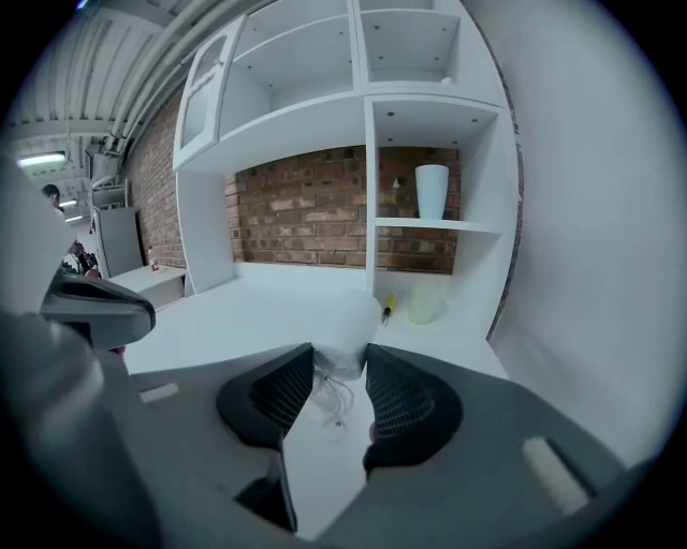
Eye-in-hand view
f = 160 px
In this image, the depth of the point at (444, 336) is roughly 324 mm.
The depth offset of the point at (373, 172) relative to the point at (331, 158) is -290 mm.
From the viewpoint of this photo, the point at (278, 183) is 639 mm away.
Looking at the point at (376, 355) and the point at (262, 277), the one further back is the point at (262, 277).
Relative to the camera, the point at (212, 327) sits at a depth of 365 mm.
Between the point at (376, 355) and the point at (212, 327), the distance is 486 mm.
